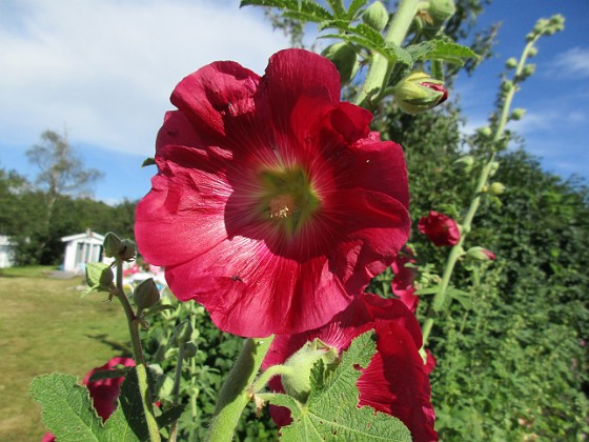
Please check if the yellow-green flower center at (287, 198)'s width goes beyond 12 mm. Yes.
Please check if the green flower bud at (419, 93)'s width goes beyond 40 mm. No.
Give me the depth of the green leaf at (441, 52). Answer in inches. 10.6 in.
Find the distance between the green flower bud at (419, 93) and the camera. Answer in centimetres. 27.7 cm.
